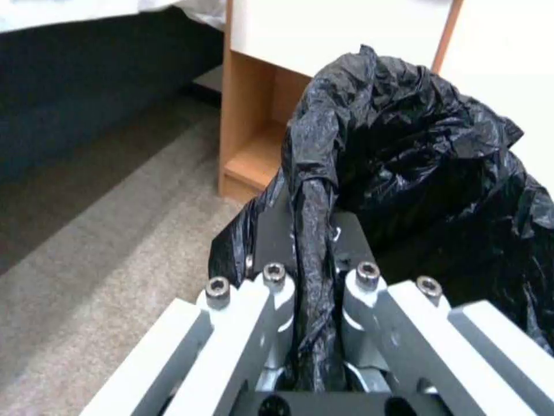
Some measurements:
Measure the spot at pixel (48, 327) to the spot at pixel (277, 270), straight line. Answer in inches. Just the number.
20.2
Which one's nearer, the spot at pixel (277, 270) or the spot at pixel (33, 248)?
spot at pixel (277, 270)
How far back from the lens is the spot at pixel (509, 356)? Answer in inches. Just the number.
2.6
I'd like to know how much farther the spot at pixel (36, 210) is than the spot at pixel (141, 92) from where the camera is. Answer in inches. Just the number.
3.1
